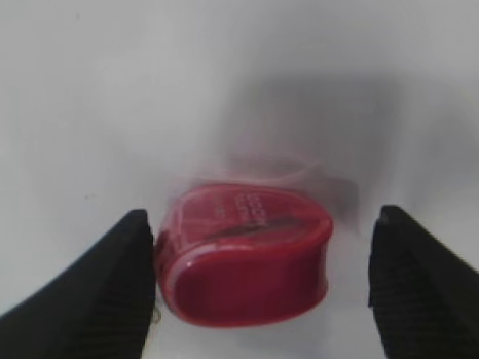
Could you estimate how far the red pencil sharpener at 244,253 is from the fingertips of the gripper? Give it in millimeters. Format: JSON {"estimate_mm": 18}
